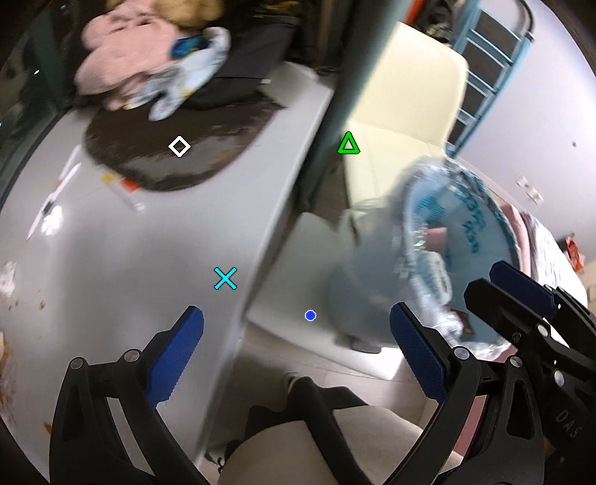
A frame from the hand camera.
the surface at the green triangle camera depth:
563 mm
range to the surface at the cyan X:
258 mm
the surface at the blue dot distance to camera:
469 mm
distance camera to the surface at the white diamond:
277 mm
